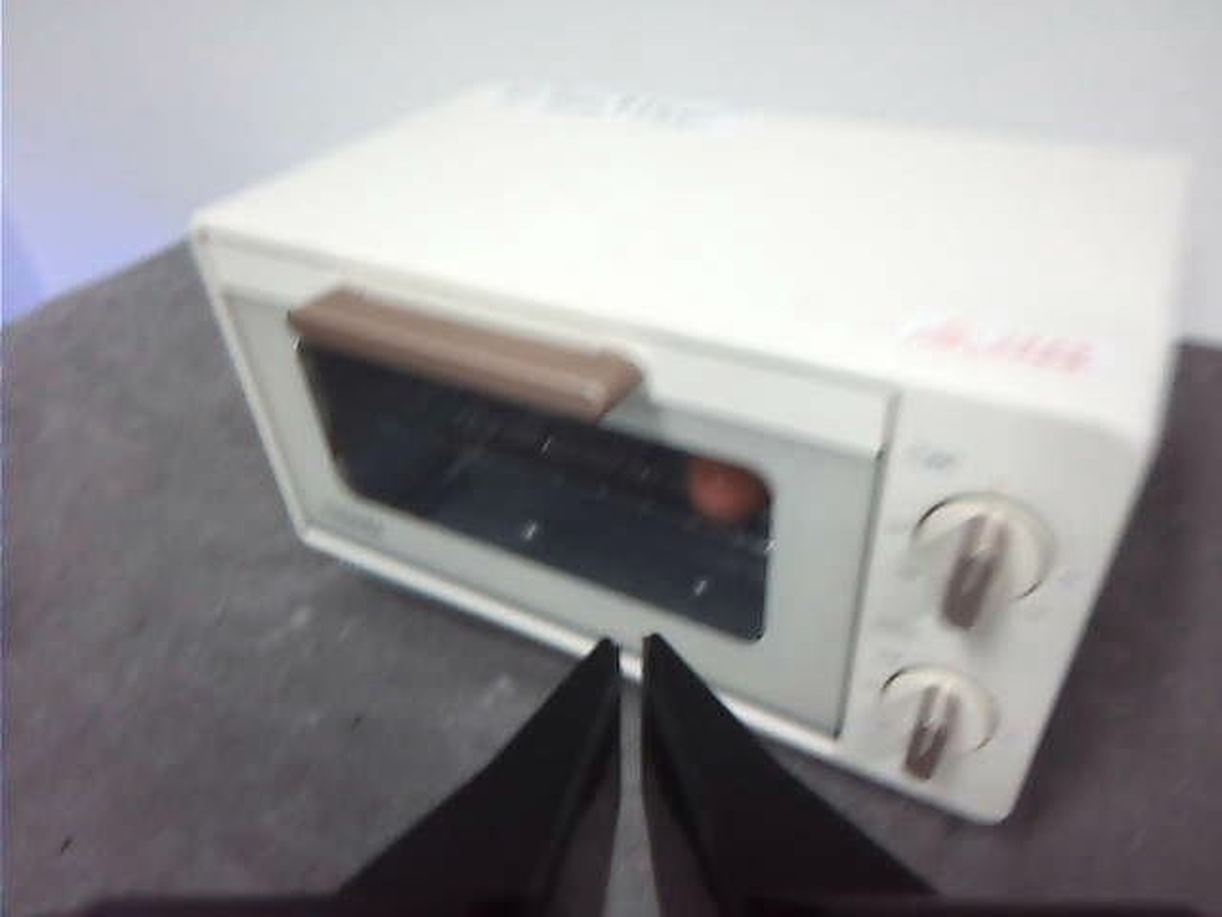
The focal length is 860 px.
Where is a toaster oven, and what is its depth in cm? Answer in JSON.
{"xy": [791, 396], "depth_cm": 25.9}
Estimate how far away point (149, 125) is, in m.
0.96
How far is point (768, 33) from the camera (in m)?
0.65
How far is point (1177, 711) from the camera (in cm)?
38.3
